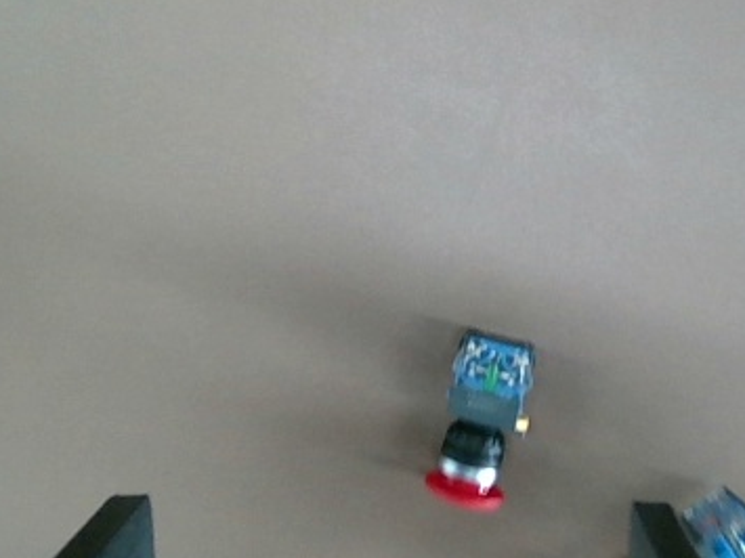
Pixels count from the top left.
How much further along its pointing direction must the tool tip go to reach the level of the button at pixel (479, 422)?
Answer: approx. 195mm
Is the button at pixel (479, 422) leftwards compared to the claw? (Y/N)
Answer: N
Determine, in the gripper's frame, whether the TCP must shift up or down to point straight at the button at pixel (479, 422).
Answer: down
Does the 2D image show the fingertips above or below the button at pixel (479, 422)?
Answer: below
